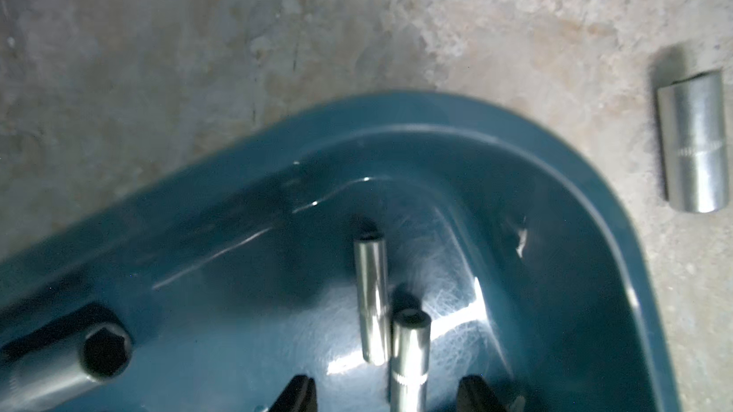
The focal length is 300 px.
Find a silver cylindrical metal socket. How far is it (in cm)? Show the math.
Position in the image: (411, 321)
Opposite edges: (391, 373), (427, 375)
Span in the image = √((427 − 391)² + (375 − 373)²) = 36 px
Actual span ≈ 1.5 cm
Distance = focal length × actual span ÷ span in the image = 300 × 1.5 ÷ 36 = 12.5 cm
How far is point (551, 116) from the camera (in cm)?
11.7
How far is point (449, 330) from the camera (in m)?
0.13
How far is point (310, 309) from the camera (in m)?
0.12
